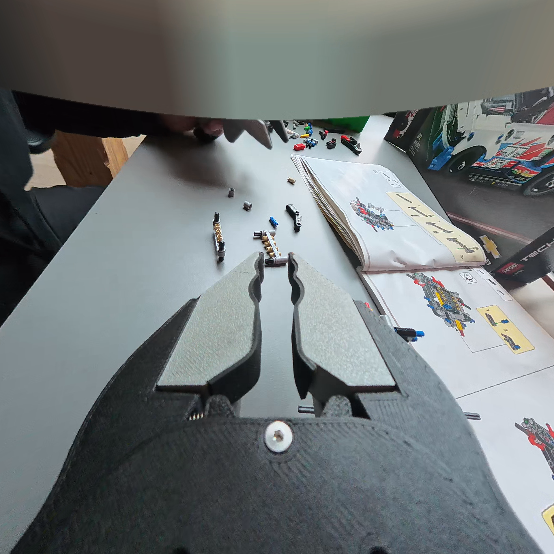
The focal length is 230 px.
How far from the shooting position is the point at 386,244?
0.273 m

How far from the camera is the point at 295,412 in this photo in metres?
0.158

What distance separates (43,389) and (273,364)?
0.458 feet

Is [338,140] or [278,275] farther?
[338,140]

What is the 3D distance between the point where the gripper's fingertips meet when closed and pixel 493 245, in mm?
328

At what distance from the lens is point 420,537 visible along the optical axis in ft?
0.124

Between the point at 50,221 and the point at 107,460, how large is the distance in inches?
14.89

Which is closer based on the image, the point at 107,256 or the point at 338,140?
the point at 107,256

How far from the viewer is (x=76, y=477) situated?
47mm

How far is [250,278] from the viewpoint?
0.355ft

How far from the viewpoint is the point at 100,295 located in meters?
0.179

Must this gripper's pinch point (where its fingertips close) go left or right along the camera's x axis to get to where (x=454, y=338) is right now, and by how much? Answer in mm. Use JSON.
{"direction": "right", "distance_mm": 171}

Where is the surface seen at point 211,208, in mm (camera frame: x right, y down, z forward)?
(-77, -80, 272)

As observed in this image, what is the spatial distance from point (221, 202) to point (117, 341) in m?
0.185

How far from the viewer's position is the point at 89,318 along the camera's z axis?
0.167m

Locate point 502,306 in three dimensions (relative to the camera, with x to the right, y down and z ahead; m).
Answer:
(0.259, 0.034, 0.266)

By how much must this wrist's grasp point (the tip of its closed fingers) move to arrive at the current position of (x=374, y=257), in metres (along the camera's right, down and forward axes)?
(0.106, -0.007, 0.099)

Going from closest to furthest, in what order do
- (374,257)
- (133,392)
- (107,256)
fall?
1. (133,392)
2. (107,256)
3. (374,257)

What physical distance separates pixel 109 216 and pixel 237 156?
21.3 centimetres

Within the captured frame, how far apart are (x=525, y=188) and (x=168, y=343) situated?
42.1 centimetres

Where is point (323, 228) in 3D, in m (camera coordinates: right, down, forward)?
(0.060, -0.062, 0.296)

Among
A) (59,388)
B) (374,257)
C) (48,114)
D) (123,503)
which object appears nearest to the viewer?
(123,503)

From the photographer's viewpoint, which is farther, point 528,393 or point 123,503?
point 528,393

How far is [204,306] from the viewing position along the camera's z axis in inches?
3.59

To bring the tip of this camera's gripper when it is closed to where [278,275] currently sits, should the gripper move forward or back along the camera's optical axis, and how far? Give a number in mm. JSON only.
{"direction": "forward", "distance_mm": 78}

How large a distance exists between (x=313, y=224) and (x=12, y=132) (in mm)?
308

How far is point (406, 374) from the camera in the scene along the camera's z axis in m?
0.067
